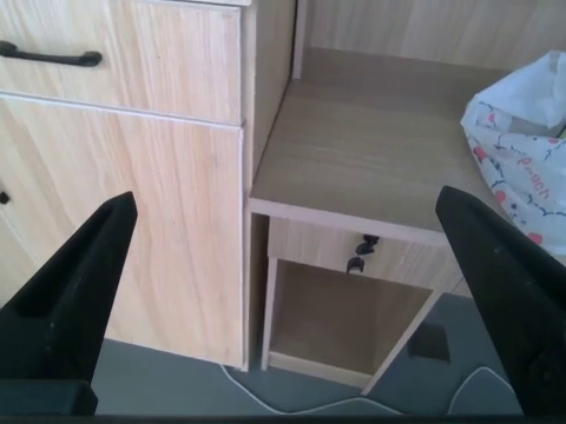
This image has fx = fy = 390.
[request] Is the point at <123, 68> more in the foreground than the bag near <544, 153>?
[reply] yes
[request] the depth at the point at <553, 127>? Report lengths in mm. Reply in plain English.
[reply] The camera sees the point at <553, 127> at a depth of 645 millimetres.
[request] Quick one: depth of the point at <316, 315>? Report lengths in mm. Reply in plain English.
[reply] Measured from the camera, the point at <316, 315> is 1036 millimetres away.
